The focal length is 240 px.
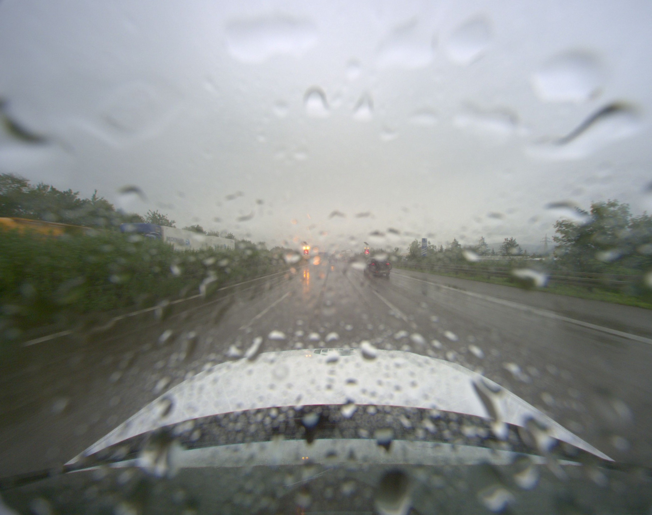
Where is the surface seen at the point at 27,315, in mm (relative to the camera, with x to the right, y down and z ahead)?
(-6555, 1282, 5284)

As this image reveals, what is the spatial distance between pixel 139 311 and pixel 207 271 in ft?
18.8

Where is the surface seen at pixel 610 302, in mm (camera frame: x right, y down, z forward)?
(9156, 1481, 7967)

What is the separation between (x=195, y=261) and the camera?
11452mm

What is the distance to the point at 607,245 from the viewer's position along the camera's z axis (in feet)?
48.7

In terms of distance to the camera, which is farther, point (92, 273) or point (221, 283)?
point (221, 283)

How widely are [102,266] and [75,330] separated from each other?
227cm

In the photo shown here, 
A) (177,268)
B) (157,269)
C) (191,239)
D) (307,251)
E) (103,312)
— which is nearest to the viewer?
(103,312)

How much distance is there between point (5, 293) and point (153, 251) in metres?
4.73

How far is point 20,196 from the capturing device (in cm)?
2326

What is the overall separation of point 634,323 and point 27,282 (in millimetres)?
13585

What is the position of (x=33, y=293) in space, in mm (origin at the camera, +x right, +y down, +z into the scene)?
(-6774, 836, 5563)

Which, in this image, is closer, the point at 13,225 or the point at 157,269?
the point at 13,225

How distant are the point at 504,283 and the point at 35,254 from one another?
17.8 m

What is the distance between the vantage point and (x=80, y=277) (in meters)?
6.37

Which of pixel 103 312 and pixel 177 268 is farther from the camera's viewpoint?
pixel 177 268

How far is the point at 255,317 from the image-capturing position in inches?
248

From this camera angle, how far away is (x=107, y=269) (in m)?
7.25

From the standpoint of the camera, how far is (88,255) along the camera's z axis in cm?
691

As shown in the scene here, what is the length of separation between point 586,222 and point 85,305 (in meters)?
25.1

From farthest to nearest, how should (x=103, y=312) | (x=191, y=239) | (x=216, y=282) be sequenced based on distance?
(x=191, y=239) → (x=216, y=282) → (x=103, y=312)

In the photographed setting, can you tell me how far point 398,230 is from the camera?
1203 inches

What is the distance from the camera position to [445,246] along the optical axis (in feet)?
94.9
